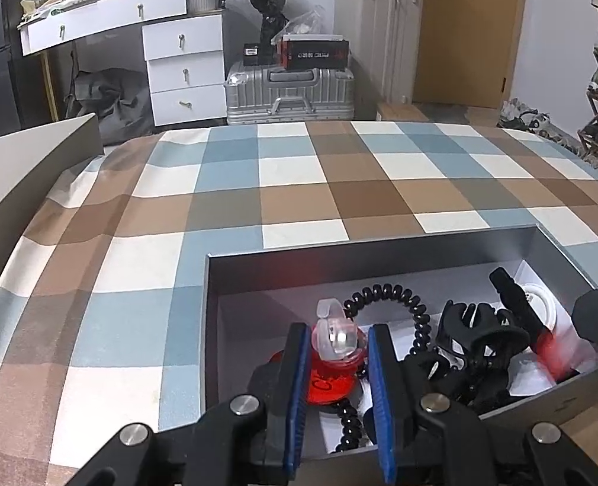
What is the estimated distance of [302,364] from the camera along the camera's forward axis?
0.314ft

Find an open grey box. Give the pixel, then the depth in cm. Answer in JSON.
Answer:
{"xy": [457, 250], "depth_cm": 18.1}

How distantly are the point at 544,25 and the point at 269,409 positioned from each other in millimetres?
2397

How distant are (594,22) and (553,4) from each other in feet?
1.102

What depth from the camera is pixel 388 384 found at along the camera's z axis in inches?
3.37

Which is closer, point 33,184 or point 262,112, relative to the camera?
point 33,184

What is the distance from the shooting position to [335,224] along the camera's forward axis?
0.957 feet

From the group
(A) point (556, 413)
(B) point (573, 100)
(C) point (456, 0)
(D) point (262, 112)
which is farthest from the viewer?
(C) point (456, 0)

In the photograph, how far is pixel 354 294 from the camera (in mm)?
183

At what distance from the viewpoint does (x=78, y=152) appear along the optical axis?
0.387 metres

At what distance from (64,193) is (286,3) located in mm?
1693

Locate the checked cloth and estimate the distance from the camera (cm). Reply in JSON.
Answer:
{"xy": [279, 173], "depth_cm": 36.4}

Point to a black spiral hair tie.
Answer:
[399,296]

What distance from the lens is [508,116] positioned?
1.685 meters

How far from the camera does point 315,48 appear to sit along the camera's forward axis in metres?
1.177

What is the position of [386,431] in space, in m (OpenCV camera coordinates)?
(0.019, 0.043, 0.073)

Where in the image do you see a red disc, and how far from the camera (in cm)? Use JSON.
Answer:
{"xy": [324, 386], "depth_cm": 15.6}

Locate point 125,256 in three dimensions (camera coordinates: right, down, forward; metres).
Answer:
(-0.135, 0.010, 0.261)

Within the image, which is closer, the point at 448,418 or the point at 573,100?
the point at 448,418

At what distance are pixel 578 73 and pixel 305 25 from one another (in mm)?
1447

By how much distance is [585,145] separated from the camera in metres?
1.272
